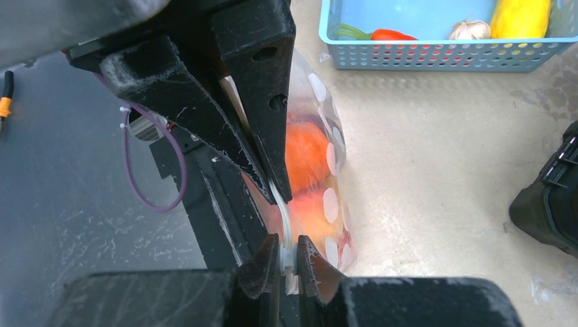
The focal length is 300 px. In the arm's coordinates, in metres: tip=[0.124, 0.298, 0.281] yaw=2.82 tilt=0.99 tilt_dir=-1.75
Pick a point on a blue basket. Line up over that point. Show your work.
Blue basket: pixel (424, 20)
Spot straight below the gripper: (332, 239)
Error right in the picture ≈ 0.151 m
Error up in the picture ≈ 0.316 m
Picture right, in the arm's axes = (cos(yaw), sin(yaw)) = (cos(2.82), sin(2.82)) = (-0.949, 0.316)
Picture up, in the arm's axes = (-sin(yaw), cos(yaw)) = (-0.316, -0.949)
Move = error right × picture right + error up × picture up = 0.151 × (-0.949, 0.316) + 0.316 × (-0.316, -0.949) = (-0.243, -0.252) m
New position = tip + move = (0.124, 0.298) + (-0.243, -0.252) = (-0.119, 0.046) m
Distance to move = √((-0.243)² + (-0.252)²) = 0.350 m
Lined up before the move (within 0.02 m)? 0.350 ≥ 0.02, so no
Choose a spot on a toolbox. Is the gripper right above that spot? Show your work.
Toolbox: pixel (544, 204)
Spot straight below the gripper: (332, 239)
Error right in the picture ≈ 0.203 m
Error up in the picture ≈ 0.029 m
Picture right, in the arm's axes = (cos(yaw), sin(yaw)) = (cos(2.82), sin(2.82)) = (-0.949, 0.316)
Picture up, in the arm's axes = (-sin(yaw), cos(yaw)) = (-0.316, -0.949)
Move = error right × picture right + error up × picture up = 0.203 × (-0.949, 0.316) + 0.029 × (-0.316, -0.949) = (-0.202, 0.037) m
New position = tip + move = (0.124, 0.298) + (-0.202, 0.037) = (-0.078, 0.335) m
Distance to move = √((-0.202)² + 0.037²) = 0.205 m
Lined up (within 0.02 m)? 0.205 ≥ 0.02, so no
